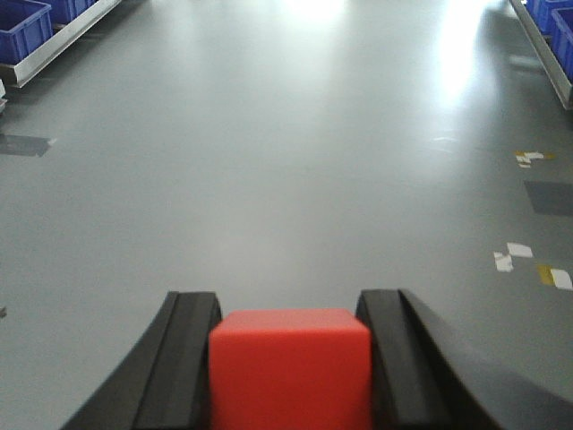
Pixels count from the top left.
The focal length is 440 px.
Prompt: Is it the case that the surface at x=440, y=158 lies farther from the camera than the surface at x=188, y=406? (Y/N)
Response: Y

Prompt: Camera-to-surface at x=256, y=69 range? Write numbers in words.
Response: two hundred thirty-five centimetres

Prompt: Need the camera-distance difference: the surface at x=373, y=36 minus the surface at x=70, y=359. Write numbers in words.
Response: one hundred forty-four centimetres

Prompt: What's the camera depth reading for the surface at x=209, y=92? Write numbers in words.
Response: two hundred eighteen centimetres

